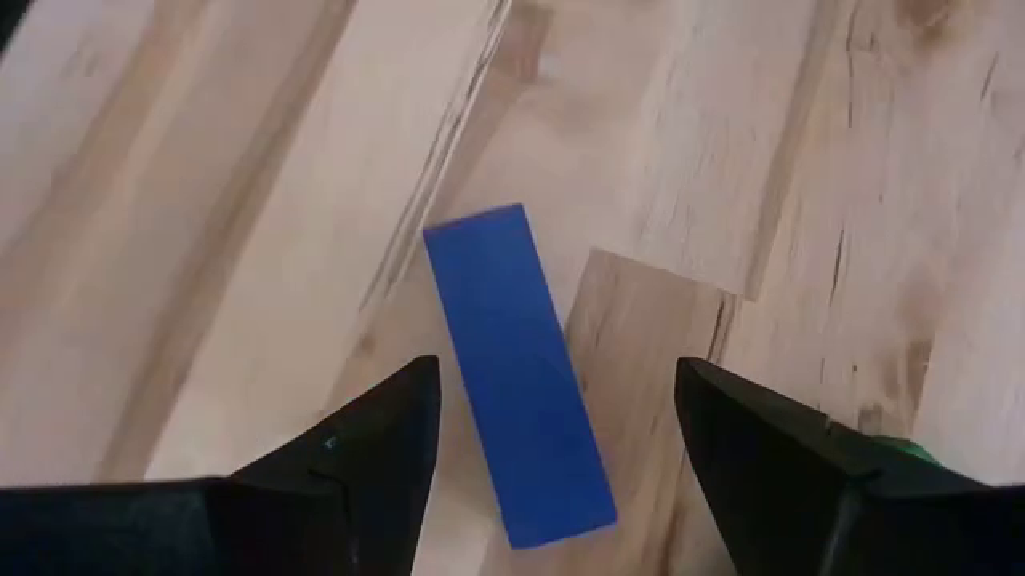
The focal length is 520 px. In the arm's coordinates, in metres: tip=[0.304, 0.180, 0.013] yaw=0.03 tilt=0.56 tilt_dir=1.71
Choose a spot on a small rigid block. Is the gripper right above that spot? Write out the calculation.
Small rigid block: at (519, 373)
Going straight down, the gripper lands at: (571, 378)
Gap right in the image ~ -0.012 m
Gap up in the image ~ 0.001 m
Image right, in the arm's axes = (cos(yaw), sin(yaw)) = (cos(0.03), sin(0.03)) = (1.000, 0.030)
Image up, in the arm's axes = (-sin(yaw), cos(yaw)) = (-0.030, 1.000)
Move = gap right * image right + gap up * image up = -0.012 * (1.000, 0.030) + 0.001 * (-0.030, 1.000) = (-0.012, 0.001) m
Goal = tip + move = (0.304, 0.180) + (-0.012, 0.001) = (0.292, 0.181) m
Length of the move = sqrt((-0.012)**2 + 0.001**2) = 0.012 m
Lined up (within 0.02 m)? 0.012 < 0.02, so yes
